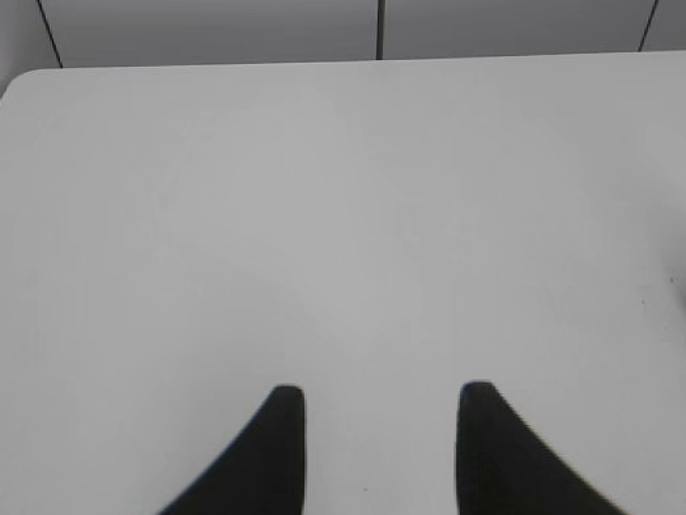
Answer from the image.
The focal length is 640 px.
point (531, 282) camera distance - 48cm
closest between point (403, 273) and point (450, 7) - point (403, 273)
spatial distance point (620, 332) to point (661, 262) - 9cm
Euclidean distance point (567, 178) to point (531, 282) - 14cm
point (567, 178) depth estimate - 57cm
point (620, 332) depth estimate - 45cm
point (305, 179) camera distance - 57cm
